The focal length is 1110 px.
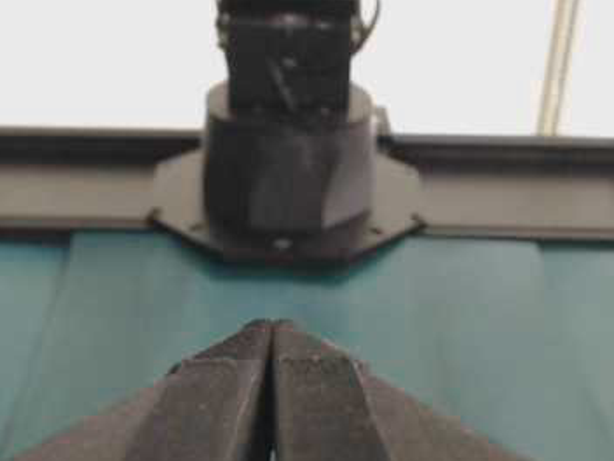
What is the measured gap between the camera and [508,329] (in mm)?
641

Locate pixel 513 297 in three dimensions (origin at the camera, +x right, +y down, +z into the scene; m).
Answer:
(0.125, 0.041, 0.672)

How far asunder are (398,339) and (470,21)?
1.997 ft

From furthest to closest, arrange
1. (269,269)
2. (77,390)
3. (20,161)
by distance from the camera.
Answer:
(20,161) → (269,269) → (77,390)

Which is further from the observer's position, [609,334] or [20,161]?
[20,161]

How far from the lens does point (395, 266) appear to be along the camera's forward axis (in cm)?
70.3

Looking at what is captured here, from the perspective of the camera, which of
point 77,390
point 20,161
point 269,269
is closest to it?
point 77,390

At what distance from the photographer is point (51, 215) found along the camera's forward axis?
0.75 meters

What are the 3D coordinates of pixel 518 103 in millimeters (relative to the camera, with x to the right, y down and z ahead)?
(227, -135, 1202)

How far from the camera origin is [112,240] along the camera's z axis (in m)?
0.72

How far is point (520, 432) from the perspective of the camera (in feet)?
1.83

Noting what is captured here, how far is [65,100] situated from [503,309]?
640 mm

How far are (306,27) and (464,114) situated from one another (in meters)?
0.60

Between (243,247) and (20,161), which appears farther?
(20,161)

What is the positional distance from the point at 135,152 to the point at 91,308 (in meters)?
0.23

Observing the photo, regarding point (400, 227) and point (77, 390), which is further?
point (400, 227)

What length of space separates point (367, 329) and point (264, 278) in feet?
0.27

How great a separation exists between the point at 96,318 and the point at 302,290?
0.12 metres

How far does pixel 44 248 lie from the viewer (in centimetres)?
71.7

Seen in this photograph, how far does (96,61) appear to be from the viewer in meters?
1.14

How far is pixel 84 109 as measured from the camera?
1.16 metres

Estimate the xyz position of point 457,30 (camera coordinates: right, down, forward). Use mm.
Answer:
(156, -206, 1162)

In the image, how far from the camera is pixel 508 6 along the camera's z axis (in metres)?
1.15
